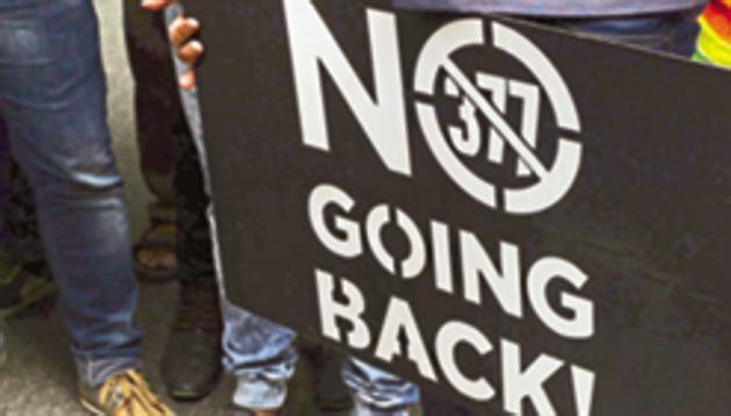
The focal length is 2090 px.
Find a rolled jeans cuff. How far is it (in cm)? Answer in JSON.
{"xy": [103, 368], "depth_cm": 424.0}
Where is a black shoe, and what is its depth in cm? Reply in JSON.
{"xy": [194, 343], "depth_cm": 435.6}
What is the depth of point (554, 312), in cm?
291.6
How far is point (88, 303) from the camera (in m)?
4.178
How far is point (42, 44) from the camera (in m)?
3.853
